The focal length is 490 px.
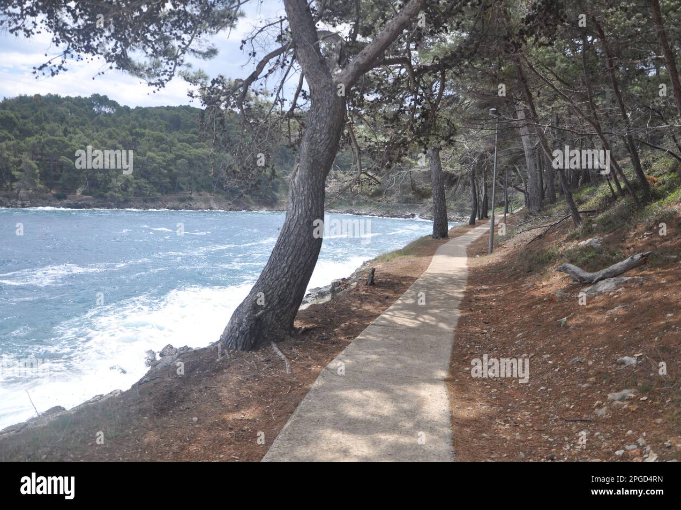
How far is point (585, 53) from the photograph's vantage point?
11.3 metres

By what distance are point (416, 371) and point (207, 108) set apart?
7.14m

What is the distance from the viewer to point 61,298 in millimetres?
18888

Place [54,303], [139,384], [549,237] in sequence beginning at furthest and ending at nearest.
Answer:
[54,303] → [549,237] → [139,384]

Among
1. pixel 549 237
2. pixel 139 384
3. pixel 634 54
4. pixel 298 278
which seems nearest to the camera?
pixel 139 384

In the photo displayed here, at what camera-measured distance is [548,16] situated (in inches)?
316

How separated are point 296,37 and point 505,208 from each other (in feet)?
93.0

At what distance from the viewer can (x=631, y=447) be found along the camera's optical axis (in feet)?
13.4

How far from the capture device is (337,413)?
5.29 m

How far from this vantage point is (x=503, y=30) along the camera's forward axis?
34.3 ft

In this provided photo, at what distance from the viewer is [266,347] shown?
302 inches

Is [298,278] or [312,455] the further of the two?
[298,278]

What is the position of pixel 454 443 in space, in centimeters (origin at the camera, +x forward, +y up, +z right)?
(462, -177, 107)

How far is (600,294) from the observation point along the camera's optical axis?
790 cm

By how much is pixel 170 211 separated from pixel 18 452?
73.6m

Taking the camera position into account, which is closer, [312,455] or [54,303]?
[312,455]

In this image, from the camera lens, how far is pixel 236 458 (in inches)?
179

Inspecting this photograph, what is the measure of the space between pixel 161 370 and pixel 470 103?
37.7 feet

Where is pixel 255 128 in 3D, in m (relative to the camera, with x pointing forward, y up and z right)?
(10.94, 2.80, -1.88)

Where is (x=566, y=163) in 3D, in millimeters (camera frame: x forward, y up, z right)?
(15848, 2939, 7237)

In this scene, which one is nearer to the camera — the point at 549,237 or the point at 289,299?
the point at 289,299
